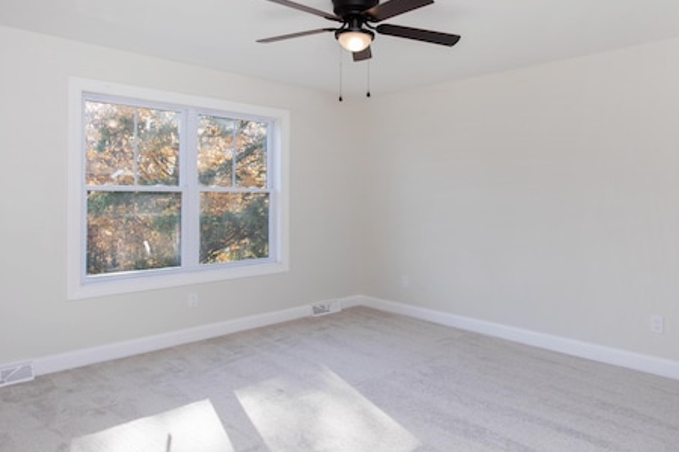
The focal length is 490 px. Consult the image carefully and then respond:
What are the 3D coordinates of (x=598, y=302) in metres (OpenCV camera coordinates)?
(2.08, 0.61, 3.78)

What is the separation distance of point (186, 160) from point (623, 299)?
3856 mm

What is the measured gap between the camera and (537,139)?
13.5ft

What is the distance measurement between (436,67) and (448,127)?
2.57ft

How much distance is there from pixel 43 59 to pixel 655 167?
15.0ft

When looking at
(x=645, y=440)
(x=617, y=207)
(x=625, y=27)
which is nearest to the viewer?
(x=645, y=440)

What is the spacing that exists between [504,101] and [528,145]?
0.48 m

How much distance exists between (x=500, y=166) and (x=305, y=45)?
6.79 feet

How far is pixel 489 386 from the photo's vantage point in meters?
3.31

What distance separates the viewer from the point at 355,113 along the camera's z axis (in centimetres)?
569

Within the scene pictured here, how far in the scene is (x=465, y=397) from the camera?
316 centimetres

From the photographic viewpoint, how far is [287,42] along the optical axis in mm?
3627

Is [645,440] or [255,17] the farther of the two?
[255,17]

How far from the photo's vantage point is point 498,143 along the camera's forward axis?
440 cm

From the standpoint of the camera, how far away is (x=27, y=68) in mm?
3609

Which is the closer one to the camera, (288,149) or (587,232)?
(587,232)

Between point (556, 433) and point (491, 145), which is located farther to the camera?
point (491, 145)

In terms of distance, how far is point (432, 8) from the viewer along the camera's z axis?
288 cm

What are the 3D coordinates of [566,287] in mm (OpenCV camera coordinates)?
(1912, 512, 3967)

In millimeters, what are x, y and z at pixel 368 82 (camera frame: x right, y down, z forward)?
(308, -1465, 4847)

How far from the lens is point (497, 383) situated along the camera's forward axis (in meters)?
3.37

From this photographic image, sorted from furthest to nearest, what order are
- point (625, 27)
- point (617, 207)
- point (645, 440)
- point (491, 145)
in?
point (491, 145) → point (617, 207) → point (625, 27) → point (645, 440)

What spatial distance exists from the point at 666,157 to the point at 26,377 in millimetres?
4816
